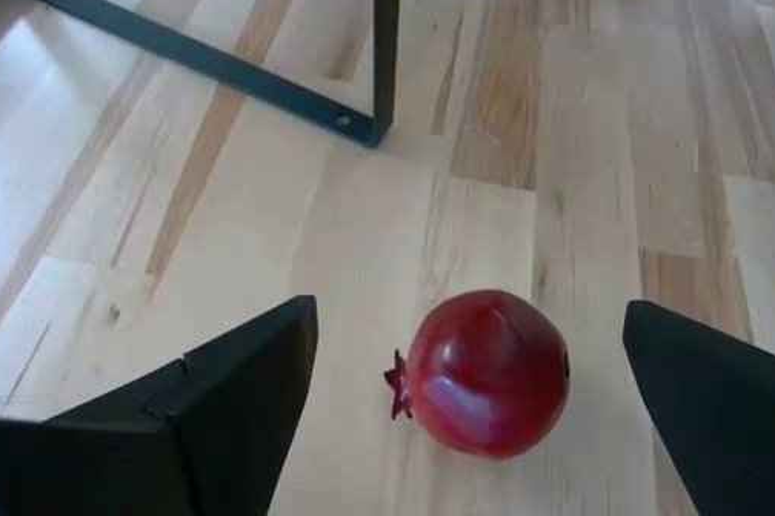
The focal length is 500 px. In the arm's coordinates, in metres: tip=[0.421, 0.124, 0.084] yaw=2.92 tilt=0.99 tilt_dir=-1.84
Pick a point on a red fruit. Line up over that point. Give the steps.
Red fruit: at (480, 378)
Where the gripper would land: (462, 377)
Offset right in the picture ≈ 0.005 m
Offset up in the picture ≈ -0.001 m
Picture right, in the arm's axes = (cos(yaw), sin(yaw)) = (cos(2.92), sin(2.92)) = (-0.976, 0.220)
Picture up, in the arm's axes = (-sin(yaw), cos(yaw)) = (-0.220, -0.976)
Move = offset right × picture right + offset up × picture up = 0.005 × (-0.976, 0.220) + (-0.001) × (-0.220, -0.976) = (-0.005, 0.002) m
Target = tip + move = (0.421, 0.124) + (-0.005, 0.002) = (0.416, 0.126) m
Distance to move = √((-0.005)² + 0.002²) = 0.005 m
Already lined up (within 0.02 m)? 0.005 < 0.02, so yes
